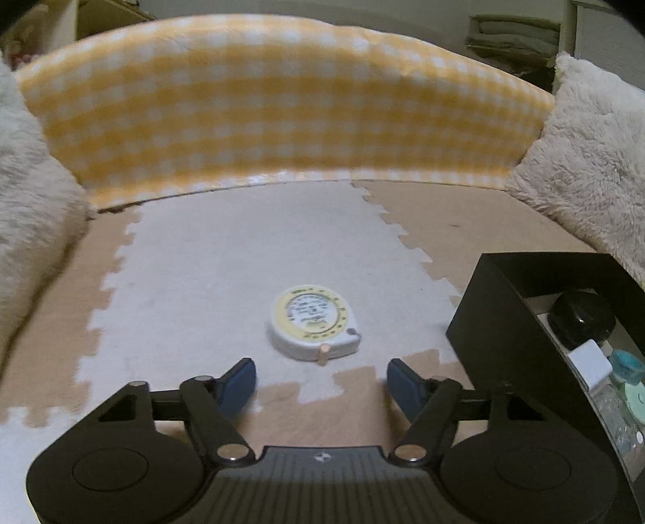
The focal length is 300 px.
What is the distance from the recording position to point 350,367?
17.8 cm

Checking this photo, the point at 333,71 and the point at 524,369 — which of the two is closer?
the point at 524,369

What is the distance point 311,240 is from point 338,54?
0.218 m

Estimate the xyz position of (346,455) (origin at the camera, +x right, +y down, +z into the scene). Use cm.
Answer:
(0.6, 3.6, 6.0)

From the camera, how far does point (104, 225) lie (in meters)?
0.290

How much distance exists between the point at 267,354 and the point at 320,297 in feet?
0.163

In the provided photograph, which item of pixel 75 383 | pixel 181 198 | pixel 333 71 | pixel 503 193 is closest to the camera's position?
pixel 75 383

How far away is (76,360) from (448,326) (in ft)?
0.871

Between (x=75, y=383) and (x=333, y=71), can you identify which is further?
(x=333, y=71)

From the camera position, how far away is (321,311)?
184 millimetres

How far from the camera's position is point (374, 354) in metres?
0.187

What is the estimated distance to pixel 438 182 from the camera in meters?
0.437

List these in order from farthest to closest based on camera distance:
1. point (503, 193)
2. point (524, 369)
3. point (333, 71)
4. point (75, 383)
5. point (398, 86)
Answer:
point (503, 193) > point (398, 86) > point (333, 71) > point (75, 383) > point (524, 369)

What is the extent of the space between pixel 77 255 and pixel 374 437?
329 mm

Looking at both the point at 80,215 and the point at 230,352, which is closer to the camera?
the point at 230,352

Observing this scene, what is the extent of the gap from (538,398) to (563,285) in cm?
15.6

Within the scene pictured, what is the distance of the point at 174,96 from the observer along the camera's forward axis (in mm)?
250

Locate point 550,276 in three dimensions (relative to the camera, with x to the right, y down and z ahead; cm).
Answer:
(18.4, -1.4, 19.0)

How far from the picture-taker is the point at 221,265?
243 mm

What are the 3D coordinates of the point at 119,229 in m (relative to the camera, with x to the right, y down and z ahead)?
(-0.230, -0.073, 0.282)

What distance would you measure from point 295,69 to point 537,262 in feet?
0.987

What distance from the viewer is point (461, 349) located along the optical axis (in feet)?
0.588

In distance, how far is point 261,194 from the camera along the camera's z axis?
351mm
